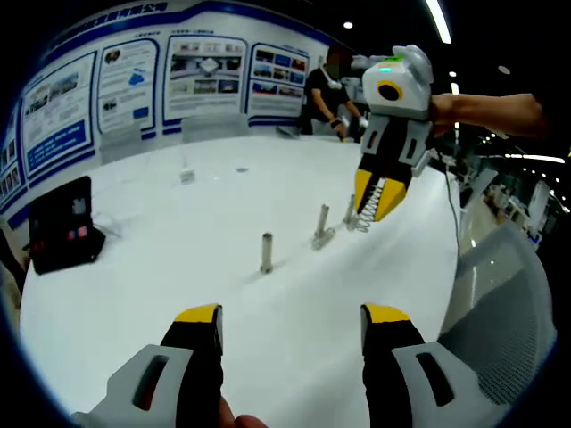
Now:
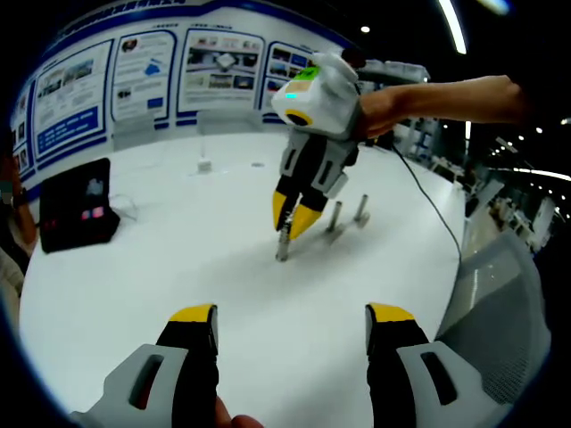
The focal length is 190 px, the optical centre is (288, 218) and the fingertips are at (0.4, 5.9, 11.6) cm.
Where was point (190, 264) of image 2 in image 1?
[175, 279]
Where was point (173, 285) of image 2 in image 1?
[159, 302]
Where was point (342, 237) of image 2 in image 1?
[333, 241]
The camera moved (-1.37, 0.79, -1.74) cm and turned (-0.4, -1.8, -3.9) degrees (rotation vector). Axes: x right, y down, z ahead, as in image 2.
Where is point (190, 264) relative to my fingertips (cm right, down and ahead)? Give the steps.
Match in image 1: (175, 279)
Lens distortion: too large to triangulate
Depth by eye ≈ 22.2 cm
Right of the camera ≈ -13.0 cm
Down from the camera ≈ 6.1 cm
From the fingertips = (right, down, depth) − fingertips = (-13.0, 6.1, 22.2) − (0.4, 5.9, 11.6) = (-13.4, 0.2, 10.6) cm
Would the fingertips close on that exact spot? no
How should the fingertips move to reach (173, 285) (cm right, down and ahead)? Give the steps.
Match in image 1: (159, 302)
Lens distortion: too large to triangulate
Depth by eye ≈ 18.9 cm
Right of the camera ≈ -14.0 cm
Down from the camera ≈ 8.2 cm
From the fingertips = (right, down, depth) − fingertips = (-14.0, 8.2, 18.9) − (0.4, 5.9, 11.6) = (-14.4, 2.3, 7.3) cm
Would the fingertips close on that exact spot? no
